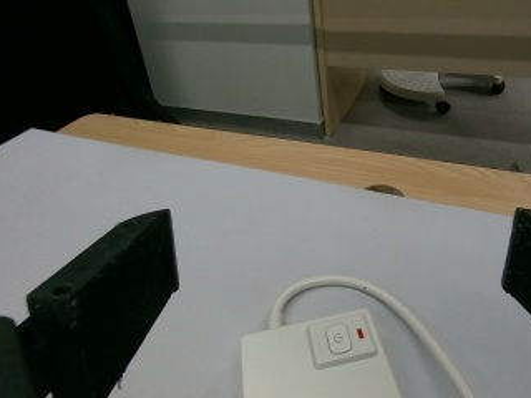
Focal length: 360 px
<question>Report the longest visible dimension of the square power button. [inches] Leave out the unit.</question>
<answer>1.6</answer>
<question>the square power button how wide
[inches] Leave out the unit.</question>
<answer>1.0</answer>
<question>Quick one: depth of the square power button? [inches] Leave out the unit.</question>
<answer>8.5</answer>
